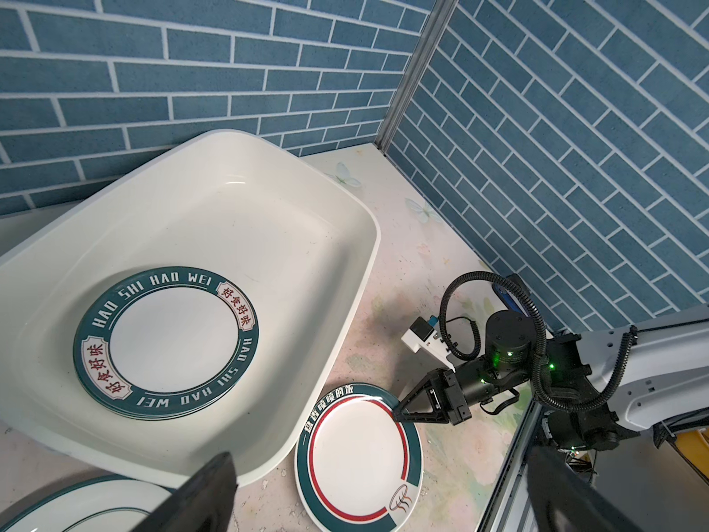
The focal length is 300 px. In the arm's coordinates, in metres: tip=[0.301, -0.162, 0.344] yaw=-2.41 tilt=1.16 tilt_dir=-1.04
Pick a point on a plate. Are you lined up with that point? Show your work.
Plate: at (357, 457)
Spot straight below the gripper: (254, 517)
Error right in the picture ~ 0.121 m
Error up in the picture ~ 0.063 m
Picture right, in the arm's axes = (cos(yaw), sin(yaw)) = (cos(-2.41), sin(-2.41)) = (-0.744, -0.668)
Picture up, in the arm's axes = (-sin(yaw), cos(yaw)) = (0.668, -0.744)
Move = error right * picture right + error up * picture up = 0.121 * (-0.744, -0.668) + 0.063 * (0.668, -0.744) = (-0.048, -0.128) m
Goal = tip + move = (0.301, -0.162) + (-0.048, -0.128) = (0.253, -0.290) m
Distance to move = sqrt((-0.048)**2 + (-0.128)**2) = 0.137 m
Lined up (within 0.02 m)? 0.137 >= 0.02, so no
